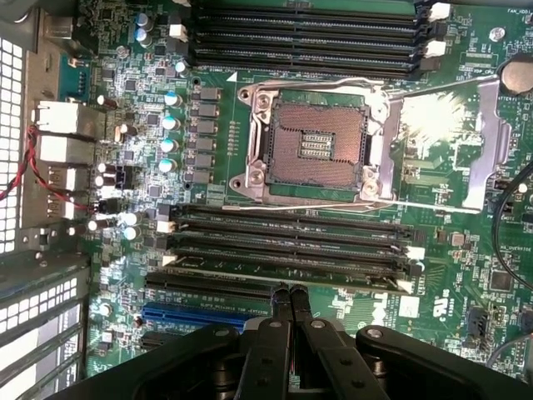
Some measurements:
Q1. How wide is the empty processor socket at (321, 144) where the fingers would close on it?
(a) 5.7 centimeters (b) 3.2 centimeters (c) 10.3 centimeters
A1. a

